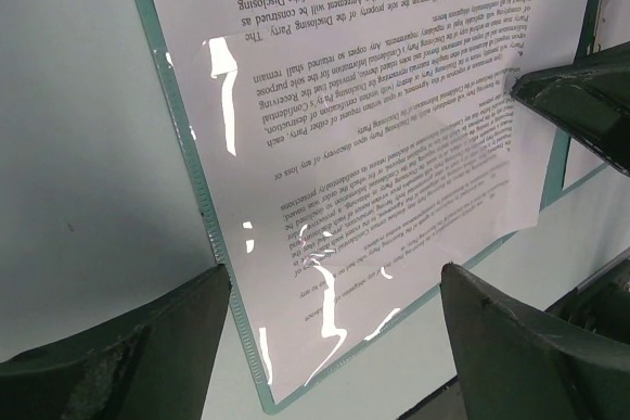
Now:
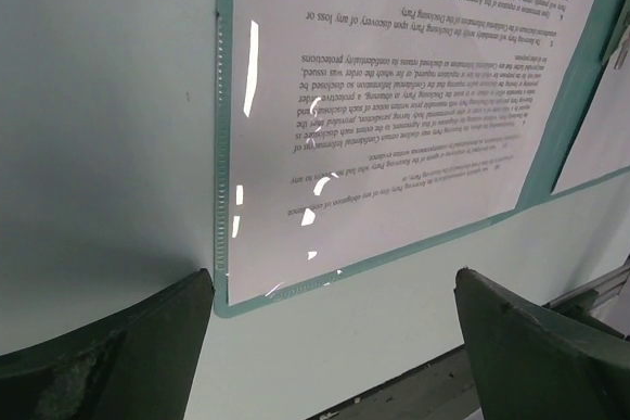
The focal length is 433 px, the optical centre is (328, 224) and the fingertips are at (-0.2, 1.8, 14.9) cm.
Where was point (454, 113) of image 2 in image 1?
[432, 177]
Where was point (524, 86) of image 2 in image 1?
[496, 121]
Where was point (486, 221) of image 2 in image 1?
[496, 243]
